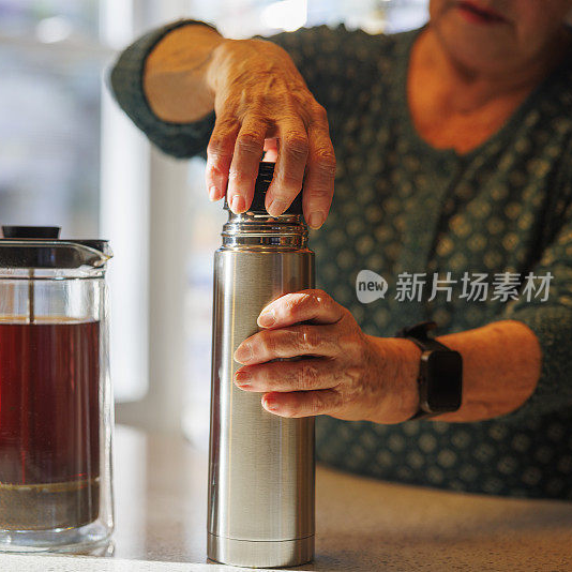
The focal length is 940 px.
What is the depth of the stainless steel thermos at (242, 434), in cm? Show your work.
Edge pixels: (260, 162), (260, 567)
Physical size parallel to the image plane ≈ 25.1 cm
Apparent size = 567 - 162 = 405 px
Depth = focal length * physical size / apparent size = 940 * 25.1 / 405 = 58.3 cm
